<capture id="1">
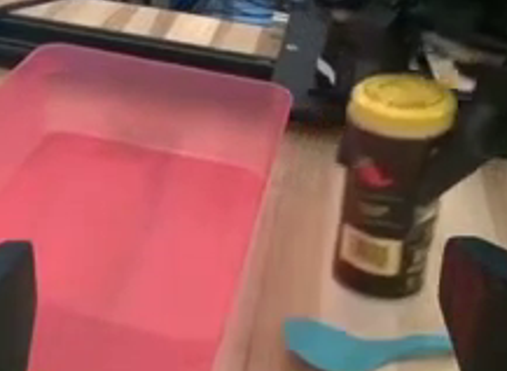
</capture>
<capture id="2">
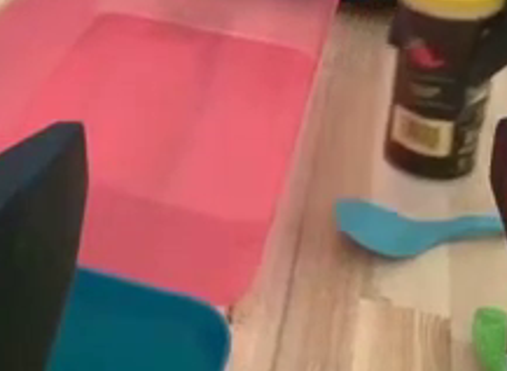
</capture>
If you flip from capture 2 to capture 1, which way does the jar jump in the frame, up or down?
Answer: Down.
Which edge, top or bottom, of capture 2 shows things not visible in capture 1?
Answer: Bottom.
